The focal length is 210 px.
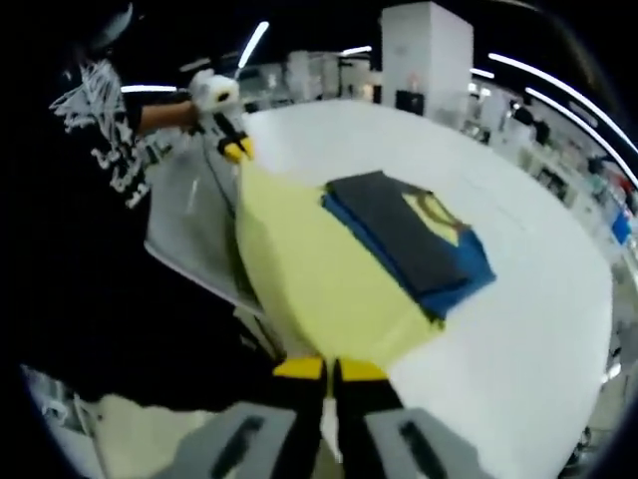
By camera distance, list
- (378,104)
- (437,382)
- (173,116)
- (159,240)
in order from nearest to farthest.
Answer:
1. (159,240)
2. (437,382)
3. (173,116)
4. (378,104)

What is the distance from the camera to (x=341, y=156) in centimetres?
54.7

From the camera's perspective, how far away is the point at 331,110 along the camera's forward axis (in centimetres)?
112.8

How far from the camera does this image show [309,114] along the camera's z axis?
105.1 centimetres

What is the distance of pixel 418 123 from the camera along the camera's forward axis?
92.7cm

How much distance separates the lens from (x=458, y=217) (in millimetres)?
357

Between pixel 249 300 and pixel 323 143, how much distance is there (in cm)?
59.5

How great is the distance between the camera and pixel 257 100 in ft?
12.998

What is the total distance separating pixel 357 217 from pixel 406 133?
69.1 cm

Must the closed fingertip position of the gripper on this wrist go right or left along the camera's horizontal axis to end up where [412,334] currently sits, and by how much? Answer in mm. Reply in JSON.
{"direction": "right", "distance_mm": 86}

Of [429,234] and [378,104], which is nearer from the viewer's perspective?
[429,234]

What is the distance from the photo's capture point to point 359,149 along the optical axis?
585 mm

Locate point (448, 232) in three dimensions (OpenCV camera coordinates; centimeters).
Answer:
(21.2, -4.7, 32.4)

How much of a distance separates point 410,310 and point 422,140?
2.513 ft

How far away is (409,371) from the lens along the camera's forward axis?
0.191m

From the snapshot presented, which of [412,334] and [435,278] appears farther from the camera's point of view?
[435,278]

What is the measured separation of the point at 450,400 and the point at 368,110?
152.4cm

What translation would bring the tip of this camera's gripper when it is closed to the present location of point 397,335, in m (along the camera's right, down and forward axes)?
(0.067, 0.031, 0.087)

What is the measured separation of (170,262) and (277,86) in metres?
6.159

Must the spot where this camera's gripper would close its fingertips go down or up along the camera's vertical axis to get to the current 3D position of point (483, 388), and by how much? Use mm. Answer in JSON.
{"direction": "down", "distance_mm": 99}

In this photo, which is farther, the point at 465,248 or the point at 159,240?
the point at 465,248

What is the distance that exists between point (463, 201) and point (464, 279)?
0.803 feet

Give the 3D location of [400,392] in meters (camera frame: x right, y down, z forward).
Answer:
(0.076, 0.140, 0.177)

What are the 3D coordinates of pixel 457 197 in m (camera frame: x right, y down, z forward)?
(0.303, -0.143, 0.408)

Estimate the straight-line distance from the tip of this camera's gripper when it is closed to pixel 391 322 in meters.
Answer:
0.114

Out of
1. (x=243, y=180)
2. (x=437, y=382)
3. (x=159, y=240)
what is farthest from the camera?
(x=243, y=180)

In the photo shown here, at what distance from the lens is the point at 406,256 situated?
290 mm
